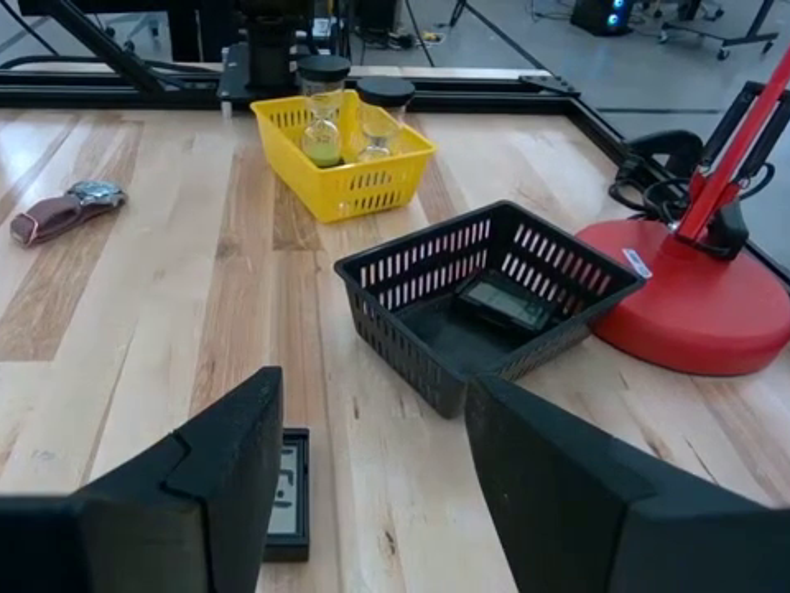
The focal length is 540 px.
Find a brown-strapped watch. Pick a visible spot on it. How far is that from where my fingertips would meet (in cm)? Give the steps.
Where the fingertips would meet: pixel (379, 392), depth ≈ 10.9 cm
Brown-strapped watch: pixel (91, 198), depth ≈ 43.4 cm
Ahead = object depth - fingertip depth = 43.4 - 10.9 = 32.5 cm
Right of the fingertips ≈ -20.2 cm
Down from the fingertips ≈ -10.2 cm
Straight-line distance = √(ahead² + right² + down²) = √(32.5² + (-20.2)² + (-10.2)²) = 39.6 cm
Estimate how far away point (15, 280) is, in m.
0.38
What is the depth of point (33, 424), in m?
0.29
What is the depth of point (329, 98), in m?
0.48
